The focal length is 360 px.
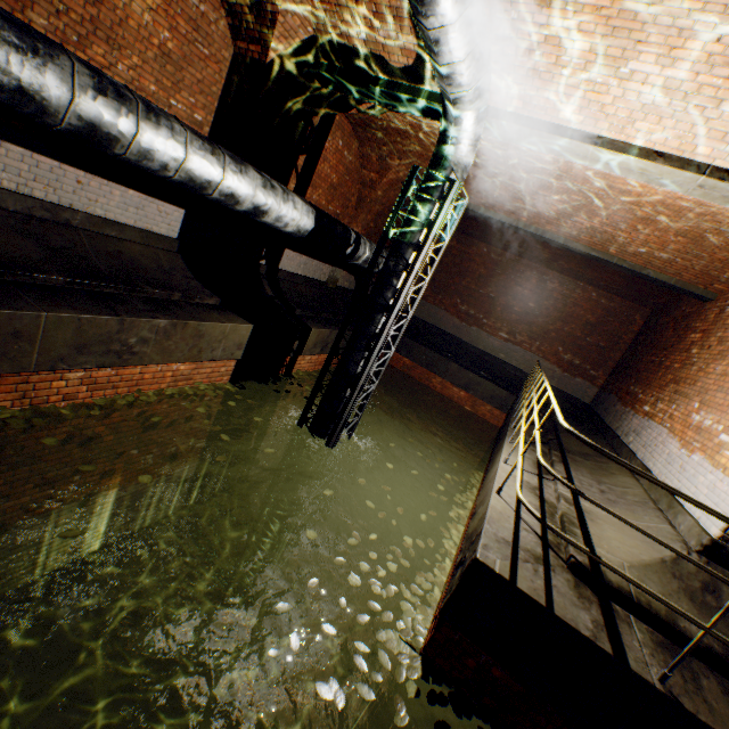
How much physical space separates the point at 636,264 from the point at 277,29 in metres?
8.71

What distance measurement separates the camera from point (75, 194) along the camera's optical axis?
5.35 metres

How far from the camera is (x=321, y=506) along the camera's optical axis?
35.2ft

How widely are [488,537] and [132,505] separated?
594cm

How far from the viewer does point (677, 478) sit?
5566 mm

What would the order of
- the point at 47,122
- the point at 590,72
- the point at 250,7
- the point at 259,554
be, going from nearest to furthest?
the point at 47,122 → the point at 590,72 → the point at 250,7 → the point at 259,554

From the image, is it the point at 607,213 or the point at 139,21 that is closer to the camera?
the point at 139,21

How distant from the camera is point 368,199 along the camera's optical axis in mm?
11008

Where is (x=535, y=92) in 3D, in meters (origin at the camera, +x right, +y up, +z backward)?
(2.12, 3.36, -4.50)

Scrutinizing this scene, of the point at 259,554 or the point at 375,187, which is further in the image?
the point at 375,187

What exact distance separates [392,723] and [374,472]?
9803 mm

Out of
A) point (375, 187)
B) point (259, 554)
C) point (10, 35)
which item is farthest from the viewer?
point (375, 187)

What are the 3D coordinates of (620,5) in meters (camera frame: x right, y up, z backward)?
(2.26, 3.18, -3.22)

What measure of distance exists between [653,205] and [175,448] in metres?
9.39

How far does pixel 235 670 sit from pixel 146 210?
26.0ft

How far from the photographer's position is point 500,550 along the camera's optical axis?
337cm

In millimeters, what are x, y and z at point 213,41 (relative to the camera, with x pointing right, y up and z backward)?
(-2426, 5191, -5859)

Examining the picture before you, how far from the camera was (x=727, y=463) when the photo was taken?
473cm

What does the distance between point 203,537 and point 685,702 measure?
7.70m

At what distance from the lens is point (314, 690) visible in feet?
19.6

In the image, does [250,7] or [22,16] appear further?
[250,7]

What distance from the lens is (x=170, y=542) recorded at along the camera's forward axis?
7098 mm

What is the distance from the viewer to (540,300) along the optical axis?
13.8 metres
